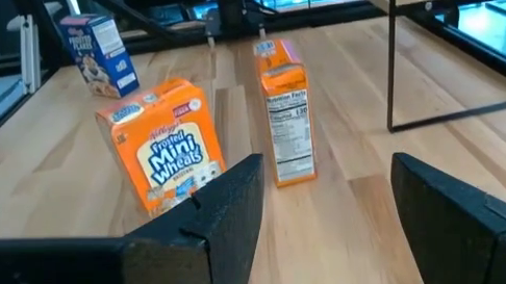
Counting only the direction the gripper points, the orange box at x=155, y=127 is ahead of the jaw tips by 131 mm.
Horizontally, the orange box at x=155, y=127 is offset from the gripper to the left.
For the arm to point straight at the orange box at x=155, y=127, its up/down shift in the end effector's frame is 44 mm down.
